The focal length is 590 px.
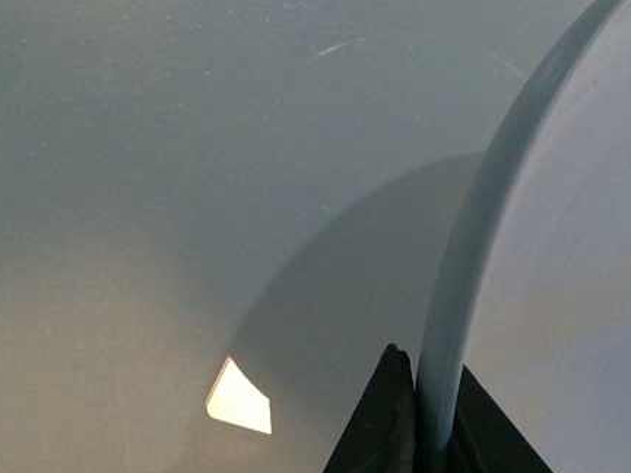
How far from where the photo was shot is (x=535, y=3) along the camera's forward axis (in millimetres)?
189

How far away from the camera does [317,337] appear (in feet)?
0.567

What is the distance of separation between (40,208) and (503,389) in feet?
0.379

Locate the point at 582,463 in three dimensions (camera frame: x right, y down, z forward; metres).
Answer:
(0.064, 0.054, 0.133)

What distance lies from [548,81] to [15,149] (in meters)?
0.121

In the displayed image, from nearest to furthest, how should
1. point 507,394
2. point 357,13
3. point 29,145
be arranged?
point 507,394
point 29,145
point 357,13

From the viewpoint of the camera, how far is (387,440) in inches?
2.94

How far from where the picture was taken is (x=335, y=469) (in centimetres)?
7.2

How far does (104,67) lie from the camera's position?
148 millimetres

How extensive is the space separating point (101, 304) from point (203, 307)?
2.6cm

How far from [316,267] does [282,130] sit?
0.132 ft

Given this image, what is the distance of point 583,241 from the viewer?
0.415 ft

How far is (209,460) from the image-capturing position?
16.5 centimetres

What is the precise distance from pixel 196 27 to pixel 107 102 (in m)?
0.030

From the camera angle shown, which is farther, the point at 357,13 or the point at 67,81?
the point at 357,13

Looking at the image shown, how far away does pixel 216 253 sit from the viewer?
16.1 cm

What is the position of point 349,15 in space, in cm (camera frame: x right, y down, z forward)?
(1.0, -6.3, 16.6)

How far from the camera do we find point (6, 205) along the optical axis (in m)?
0.143

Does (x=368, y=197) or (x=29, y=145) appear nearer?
(x=29, y=145)

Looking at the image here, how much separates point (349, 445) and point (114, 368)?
97 mm

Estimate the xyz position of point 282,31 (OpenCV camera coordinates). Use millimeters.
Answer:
(-9, -56, 161)

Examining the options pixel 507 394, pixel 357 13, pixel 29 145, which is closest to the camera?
pixel 507 394

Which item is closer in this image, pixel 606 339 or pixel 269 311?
pixel 606 339
